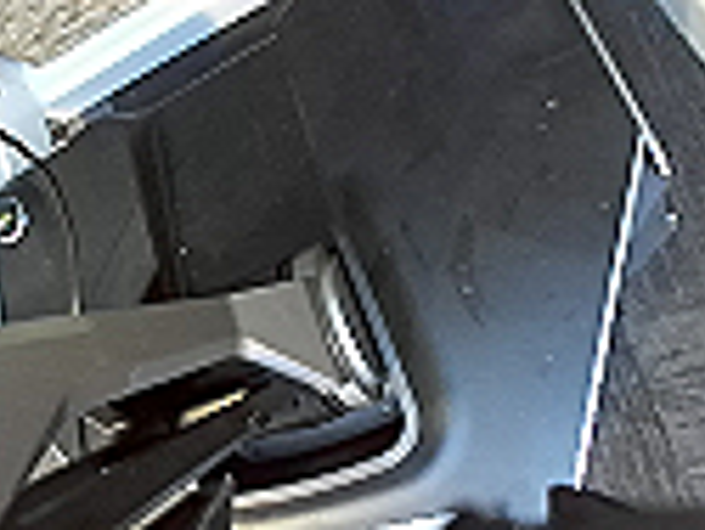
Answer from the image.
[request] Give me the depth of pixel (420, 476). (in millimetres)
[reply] Around 388 mm
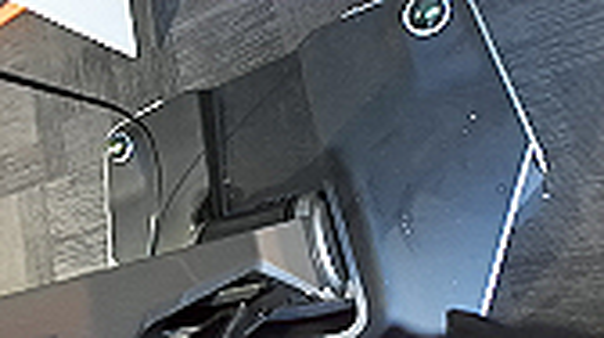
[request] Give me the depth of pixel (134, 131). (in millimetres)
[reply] Around 575 mm
